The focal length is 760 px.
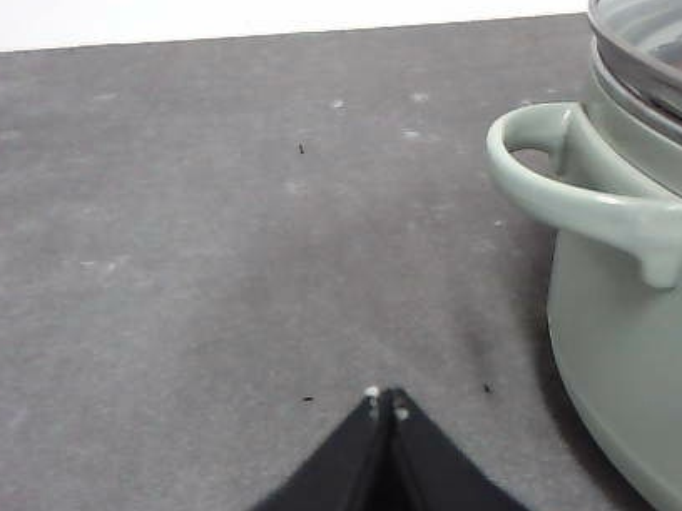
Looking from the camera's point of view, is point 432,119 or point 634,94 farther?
point 432,119

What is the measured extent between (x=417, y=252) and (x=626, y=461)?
185 millimetres

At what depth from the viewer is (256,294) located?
376 mm

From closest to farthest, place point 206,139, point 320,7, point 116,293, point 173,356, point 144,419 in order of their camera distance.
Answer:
point 144,419 < point 173,356 < point 116,293 < point 206,139 < point 320,7

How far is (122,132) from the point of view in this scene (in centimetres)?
56.1

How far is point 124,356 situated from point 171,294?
4.8 cm

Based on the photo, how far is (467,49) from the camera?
2.218 feet

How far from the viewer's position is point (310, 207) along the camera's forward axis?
0.45 meters

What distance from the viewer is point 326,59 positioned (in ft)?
2.22

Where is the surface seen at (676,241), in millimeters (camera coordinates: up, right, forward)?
(4, 83, 184)

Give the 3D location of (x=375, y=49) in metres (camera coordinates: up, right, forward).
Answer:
(0.188, 0.031, 0.692)

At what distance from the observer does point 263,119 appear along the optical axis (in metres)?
0.57

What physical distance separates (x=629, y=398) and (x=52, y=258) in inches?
12.24

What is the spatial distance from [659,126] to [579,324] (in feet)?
0.26

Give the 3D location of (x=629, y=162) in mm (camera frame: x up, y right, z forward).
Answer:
(25, 78, 202)

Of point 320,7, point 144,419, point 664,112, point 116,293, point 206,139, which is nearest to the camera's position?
point 664,112

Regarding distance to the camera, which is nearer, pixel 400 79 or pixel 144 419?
pixel 144 419

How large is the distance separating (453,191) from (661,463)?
0.26 meters

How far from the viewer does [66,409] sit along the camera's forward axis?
0.32 metres

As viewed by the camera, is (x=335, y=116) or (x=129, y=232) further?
(x=335, y=116)

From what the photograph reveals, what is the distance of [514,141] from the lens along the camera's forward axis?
23.2 cm

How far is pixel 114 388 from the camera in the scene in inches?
12.81

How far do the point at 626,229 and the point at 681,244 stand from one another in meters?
0.01
